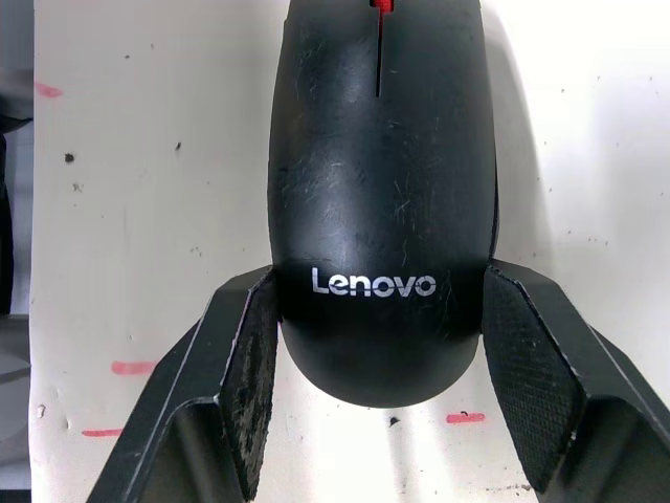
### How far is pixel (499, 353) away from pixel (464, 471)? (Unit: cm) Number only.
5.8

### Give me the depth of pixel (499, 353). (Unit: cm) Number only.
8.2

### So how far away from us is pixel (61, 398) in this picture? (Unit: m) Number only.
0.126

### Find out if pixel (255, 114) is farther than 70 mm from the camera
Yes.

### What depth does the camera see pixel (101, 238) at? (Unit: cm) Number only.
12.9

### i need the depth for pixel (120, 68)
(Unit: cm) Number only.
13.3

